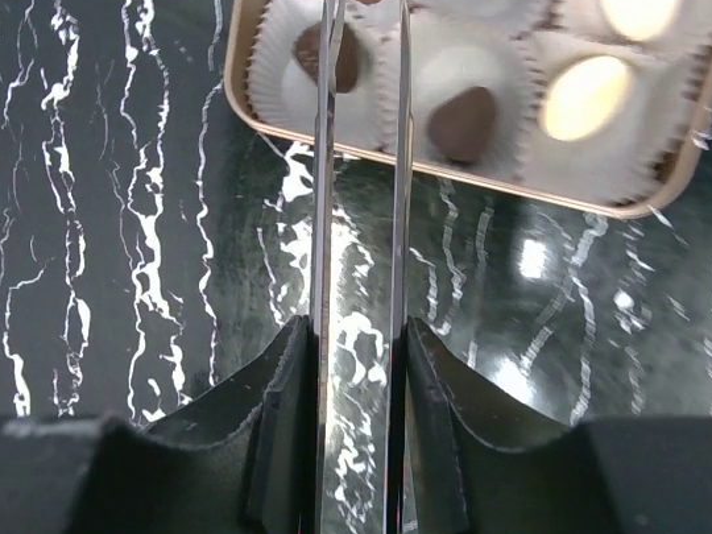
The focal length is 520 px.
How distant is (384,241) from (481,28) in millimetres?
111

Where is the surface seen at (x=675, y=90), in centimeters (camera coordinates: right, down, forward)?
(12.7, -7.0, 20.1)

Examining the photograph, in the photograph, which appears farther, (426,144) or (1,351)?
(1,351)

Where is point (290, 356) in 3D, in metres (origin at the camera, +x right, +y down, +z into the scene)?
(-0.014, 0.019, 0.110)

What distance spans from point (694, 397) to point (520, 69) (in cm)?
17.7

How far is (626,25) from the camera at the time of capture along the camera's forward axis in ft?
0.677

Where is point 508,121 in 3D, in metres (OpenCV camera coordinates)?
(0.067, -0.063, 0.224)

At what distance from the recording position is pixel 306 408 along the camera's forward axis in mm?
113

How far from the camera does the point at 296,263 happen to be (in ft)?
0.944

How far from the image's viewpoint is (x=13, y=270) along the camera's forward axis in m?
0.343

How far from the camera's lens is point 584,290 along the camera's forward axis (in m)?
0.250

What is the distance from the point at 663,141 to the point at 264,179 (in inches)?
7.52

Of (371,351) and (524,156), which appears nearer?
(524,156)

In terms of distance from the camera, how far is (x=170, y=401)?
1.077 ft

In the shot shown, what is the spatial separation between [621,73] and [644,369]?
0.140 meters

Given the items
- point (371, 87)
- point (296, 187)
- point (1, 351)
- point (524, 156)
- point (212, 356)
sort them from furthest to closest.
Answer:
point (1, 351), point (212, 356), point (296, 187), point (371, 87), point (524, 156)

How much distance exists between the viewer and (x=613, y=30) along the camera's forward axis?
0.209m

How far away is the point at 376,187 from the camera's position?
268mm

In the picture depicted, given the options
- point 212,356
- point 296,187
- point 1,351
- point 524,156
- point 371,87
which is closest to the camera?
point 524,156

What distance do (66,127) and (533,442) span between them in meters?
0.333

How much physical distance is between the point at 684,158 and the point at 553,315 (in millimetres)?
99

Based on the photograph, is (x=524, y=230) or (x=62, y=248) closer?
(x=524, y=230)

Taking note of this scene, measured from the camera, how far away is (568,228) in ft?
0.808
